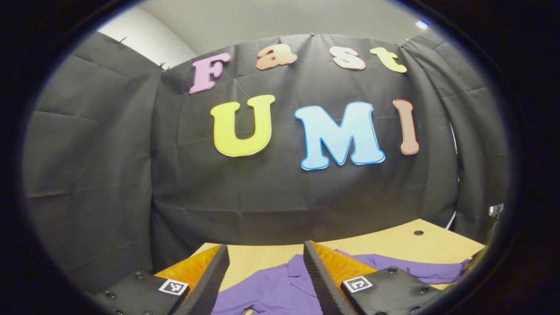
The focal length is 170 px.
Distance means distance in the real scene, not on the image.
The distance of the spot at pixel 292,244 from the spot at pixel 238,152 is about 22 inches.
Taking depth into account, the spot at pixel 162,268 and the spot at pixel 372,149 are 59 inches apart.
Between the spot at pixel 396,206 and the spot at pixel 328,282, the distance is 33 inches.
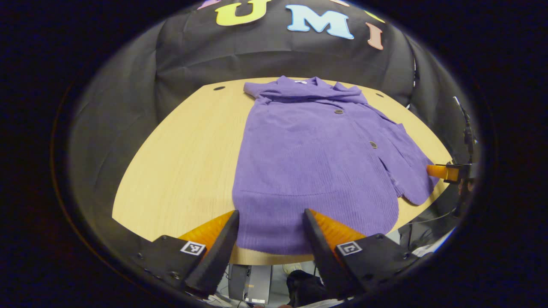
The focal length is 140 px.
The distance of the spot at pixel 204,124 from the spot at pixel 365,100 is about 21 inches.
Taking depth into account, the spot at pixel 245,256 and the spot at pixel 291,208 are 3 inches apart.
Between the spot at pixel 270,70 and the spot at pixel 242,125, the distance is 23 inches.
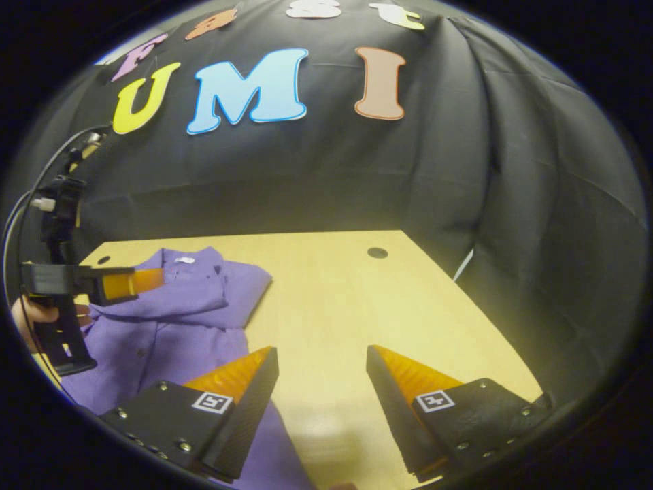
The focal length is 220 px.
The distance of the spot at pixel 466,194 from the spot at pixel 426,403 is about 26 inches.
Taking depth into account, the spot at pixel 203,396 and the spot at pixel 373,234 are 24 inches apart.
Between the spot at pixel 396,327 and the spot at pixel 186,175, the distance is 27 inches.
